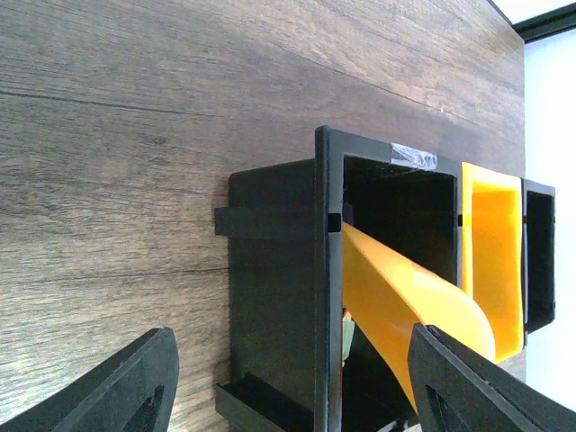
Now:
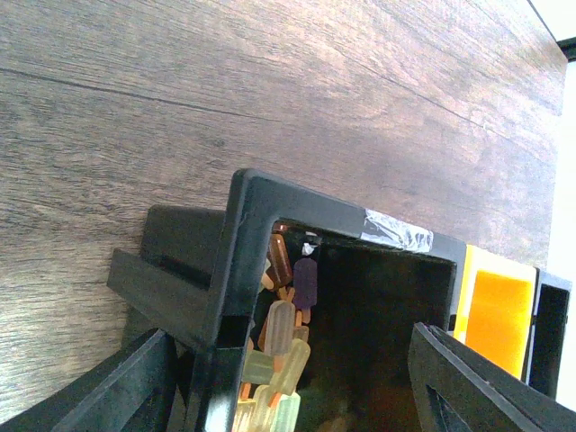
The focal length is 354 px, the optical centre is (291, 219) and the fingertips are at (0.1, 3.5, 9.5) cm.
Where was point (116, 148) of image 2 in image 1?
[52, 150]
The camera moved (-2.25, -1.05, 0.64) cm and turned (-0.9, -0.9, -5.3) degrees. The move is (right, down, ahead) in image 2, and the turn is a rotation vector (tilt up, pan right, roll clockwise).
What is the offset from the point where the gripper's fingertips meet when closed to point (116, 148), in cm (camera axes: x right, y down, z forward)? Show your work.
Same point in image 1: (52, 150)
Lens distortion: small
Corrected for the turn = (52, 150) rotated by (0.9, 0.9, 5.3) degrees = (67, 124)
Disparity in x = 67 - 116 = -49 px
Pixels from centre = 67 - 291 = -224 px
Depth = (focal length · move right - pixels from centre · move ahead) / disparity = (354 · (-2.25) - (-224) · 0.64) / (-49) = (-796.5 - (-143.36)) / (-49) = -653.14 / (-49) = 13.3 cm
Right of the camera = (x - centre x) · depth / focal length = (116 - 291) · 13.3 / 354 = -6.6 cm
Down from the camera = (y - centre y) · depth / focal length = (148 - 219) · 13.3 / 354 = -2.7 cm
Offset = (right, down, depth) - fingertips = (-6.6, -2.7, 13.3) - (0.1, 3.5, 9.5) = (-6.7, -6.2, 3.8) cm
Would closing now pinch that exact spot? no
